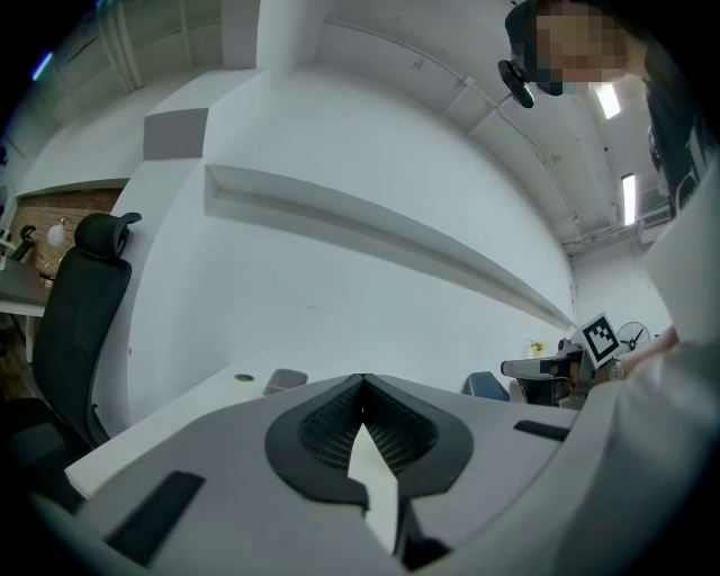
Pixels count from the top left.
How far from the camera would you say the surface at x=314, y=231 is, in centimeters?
70.4 centimeters
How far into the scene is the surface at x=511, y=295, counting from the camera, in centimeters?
112.1 centimeters
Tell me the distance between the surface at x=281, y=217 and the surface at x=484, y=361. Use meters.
1.408 meters
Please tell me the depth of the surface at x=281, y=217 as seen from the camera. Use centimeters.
66.9 centimeters
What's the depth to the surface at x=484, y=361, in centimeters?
90.7 centimeters
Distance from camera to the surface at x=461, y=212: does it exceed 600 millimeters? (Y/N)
Y
